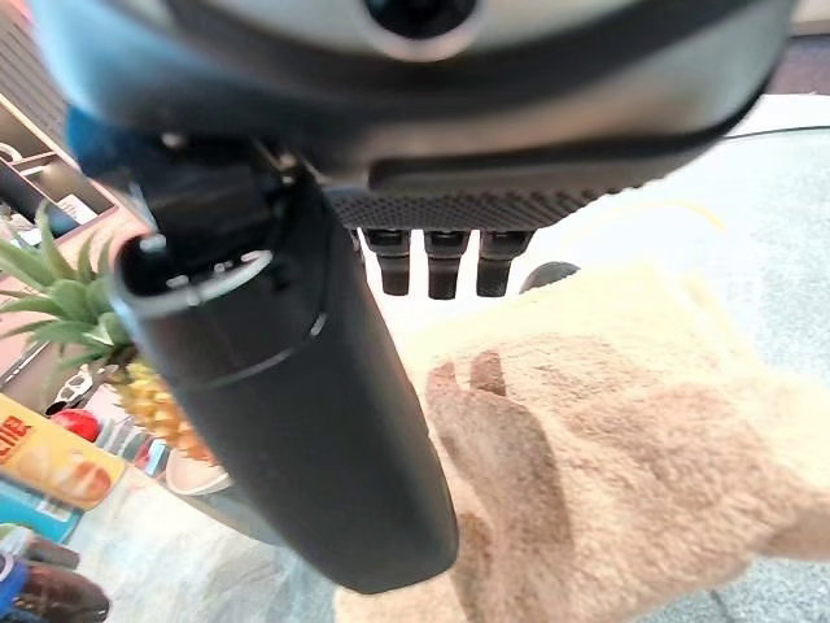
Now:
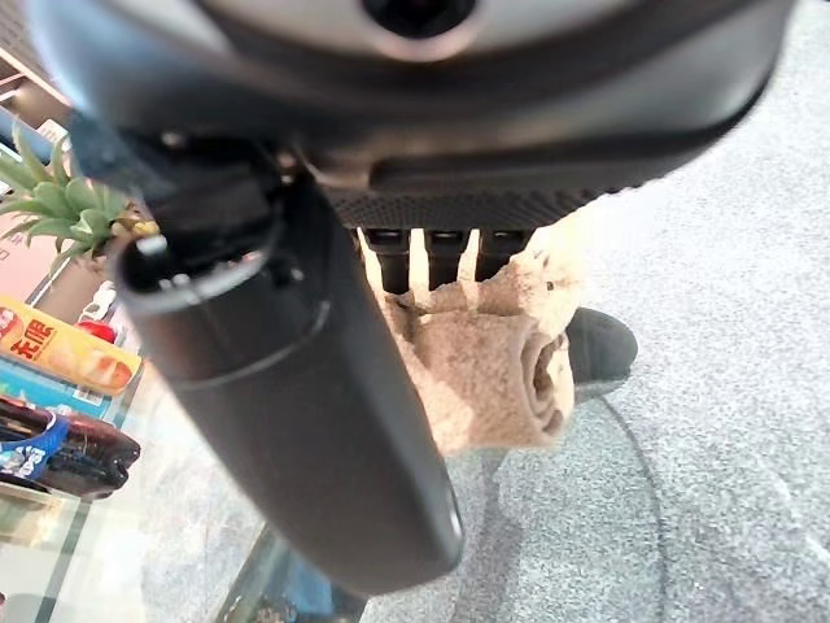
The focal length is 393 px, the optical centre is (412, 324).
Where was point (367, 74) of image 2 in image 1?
on the gripper
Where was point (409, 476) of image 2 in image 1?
on the gripper
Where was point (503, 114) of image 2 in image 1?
on the gripper
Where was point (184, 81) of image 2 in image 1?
on the gripper
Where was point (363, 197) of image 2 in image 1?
on the gripper
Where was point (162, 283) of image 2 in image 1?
on the gripper
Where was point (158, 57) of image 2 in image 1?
on the gripper
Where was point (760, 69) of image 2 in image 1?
on the gripper
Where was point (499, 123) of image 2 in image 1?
on the gripper
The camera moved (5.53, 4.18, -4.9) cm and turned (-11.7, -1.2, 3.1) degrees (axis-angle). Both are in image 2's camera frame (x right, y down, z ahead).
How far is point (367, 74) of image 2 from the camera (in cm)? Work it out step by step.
In image 1: it moves with the camera, so can't triangulate
Depth by eye: about 4.3 cm
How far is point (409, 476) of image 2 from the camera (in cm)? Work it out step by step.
In image 1: it moves with the camera, so can't triangulate
Depth by eye: about 7.5 cm
